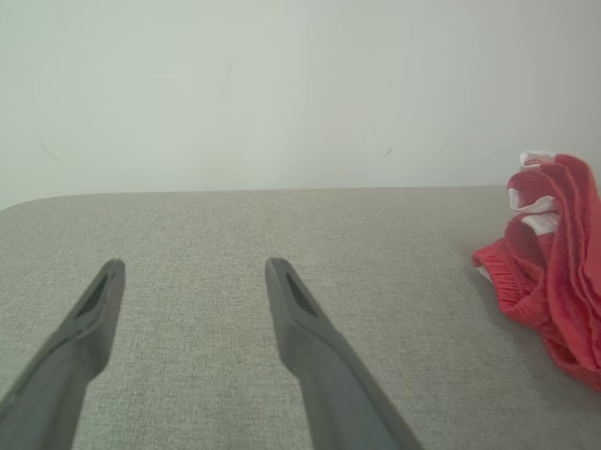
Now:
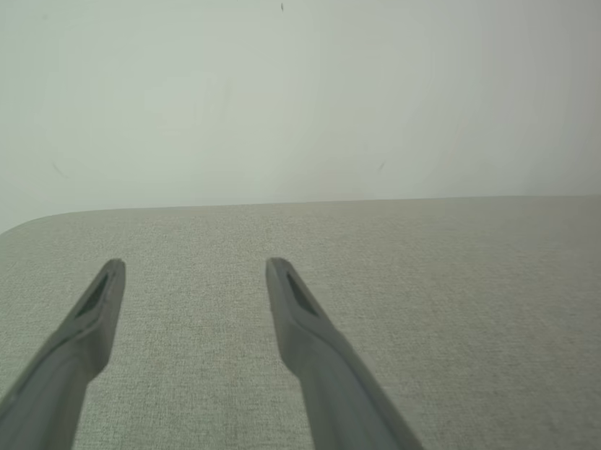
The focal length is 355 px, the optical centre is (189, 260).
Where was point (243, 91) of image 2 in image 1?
[245, 68]
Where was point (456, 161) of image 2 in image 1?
[469, 148]
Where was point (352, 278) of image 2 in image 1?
[360, 274]
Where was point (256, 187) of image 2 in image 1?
[256, 171]
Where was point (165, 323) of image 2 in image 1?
[154, 322]
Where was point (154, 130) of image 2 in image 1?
[149, 109]
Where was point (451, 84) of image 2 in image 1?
[467, 65]
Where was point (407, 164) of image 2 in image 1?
[417, 150]
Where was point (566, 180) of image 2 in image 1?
hidden
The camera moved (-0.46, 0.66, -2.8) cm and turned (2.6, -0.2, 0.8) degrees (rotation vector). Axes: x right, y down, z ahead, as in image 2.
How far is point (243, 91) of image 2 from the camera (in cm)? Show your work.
Match in image 1: (245, 68)
Lens distortion: small
Corrected for the turn = (245, 68) rotated by (-2.6, 0.2, -0.8) degrees = (242, 87)
Disparity in y = 87 - 91 = -4 px, too small to triangulate
Depth ~ 57.8 cm
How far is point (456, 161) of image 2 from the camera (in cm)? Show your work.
Match in image 1: (469, 148)
Lens distortion: too large to triangulate
Depth ~ 60.5 cm
